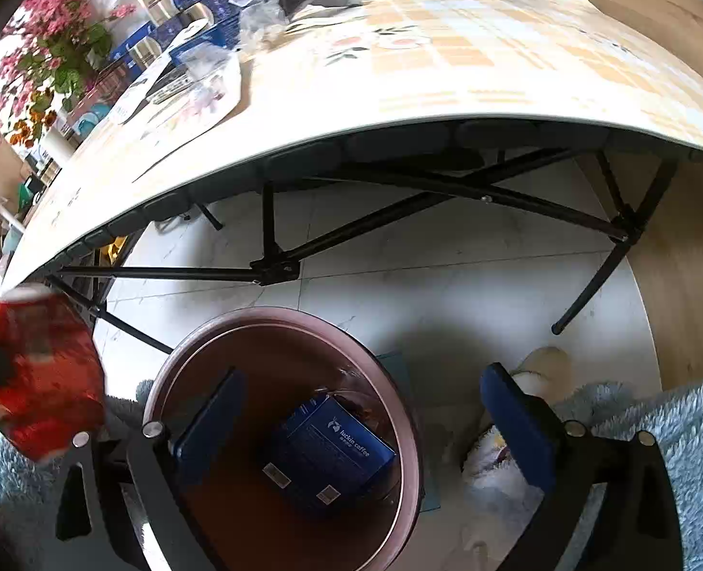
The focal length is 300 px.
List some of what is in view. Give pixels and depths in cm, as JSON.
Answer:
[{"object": "slipper", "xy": [542, 367], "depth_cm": 40.2}, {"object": "blue coffee box", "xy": [335, 449], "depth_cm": 34.2}, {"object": "bin", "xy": [277, 314], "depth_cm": 24.5}]

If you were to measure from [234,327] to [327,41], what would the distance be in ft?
0.801

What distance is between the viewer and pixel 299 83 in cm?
10.5

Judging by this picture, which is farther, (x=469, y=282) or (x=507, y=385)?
(x=469, y=282)

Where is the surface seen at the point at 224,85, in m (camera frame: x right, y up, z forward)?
(-0.073, 0.113, 0.128)

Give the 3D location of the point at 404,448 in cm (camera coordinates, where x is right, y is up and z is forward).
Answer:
(3.3, -10.5, 16.7)

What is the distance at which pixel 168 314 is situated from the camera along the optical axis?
74.9cm

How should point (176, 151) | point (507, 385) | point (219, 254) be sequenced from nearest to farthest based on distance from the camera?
point (507, 385)
point (176, 151)
point (219, 254)

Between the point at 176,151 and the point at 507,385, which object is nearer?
the point at 507,385

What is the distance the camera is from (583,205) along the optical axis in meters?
0.562

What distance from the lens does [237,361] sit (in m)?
0.288

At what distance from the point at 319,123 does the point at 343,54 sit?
0.242ft

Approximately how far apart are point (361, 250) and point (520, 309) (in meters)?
0.371

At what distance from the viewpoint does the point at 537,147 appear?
0.071 meters

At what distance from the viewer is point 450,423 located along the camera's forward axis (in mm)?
466

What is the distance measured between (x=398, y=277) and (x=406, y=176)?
441mm

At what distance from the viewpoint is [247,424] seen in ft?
1.097

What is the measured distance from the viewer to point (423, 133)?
0.073 m
